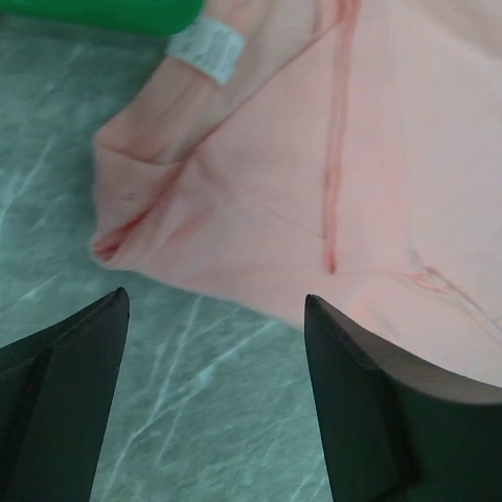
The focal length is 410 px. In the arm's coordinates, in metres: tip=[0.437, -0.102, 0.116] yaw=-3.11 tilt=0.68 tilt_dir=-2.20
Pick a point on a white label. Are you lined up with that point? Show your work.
White label: pixel (208, 46)
Where the gripper would land if it went straight down: (148, 230)
Offset right in the image ≈ 0.036 m
Offset up in the image ≈ 0.095 m
Image right, in the arm's axes = (cos(yaw), sin(yaw)) = (cos(-3.11), sin(-3.11)) = (-1.000, -0.032)
Image up, in the arm's axes = (-sin(yaw), cos(yaw)) = (0.032, -1.000)
Move = offset right × image right + offset up × image up = 0.036 × (-1.000, -0.032) + 0.095 × (0.032, -1.000) = (-0.033, -0.096) m
Target = tip + move = (0.437, -0.102) + (-0.033, -0.096) = (0.404, -0.198) m
Distance to move = √((-0.033)² + (-0.096)²) = 0.102 m
Lined up (within 0.02 m)? 0.102 ≥ 0.02, so no
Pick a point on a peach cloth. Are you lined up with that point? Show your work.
Peach cloth: pixel (373, 167)
Where the gripper would land if it went straight down: (148, 230)
Offset right in the image ≈ 0.161 m
Offset up in the image ≈ 0.025 m
Image right, in the arm's axes = (cos(yaw), sin(yaw)) = (cos(-3.11), sin(-3.11)) = (-1.000, -0.032)
Image up, in the arm's axes = (-sin(yaw), cos(yaw)) = (0.032, -1.000)
Move = offset right × image right + offset up × image up = 0.161 × (-1.000, -0.032) + 0.025 × (0.032, -1.000) = (-0.160, -0.030) m
Target = tip + move = (0.437, -0.102) + (-0.160, -0.030) = (0.277, -0.132) m
Distance to move = √((-0.160)² + (-0.030)²) = 0.163 m
Lined up (within 0.02 m)? 0.163 ≥ 0.02, so no
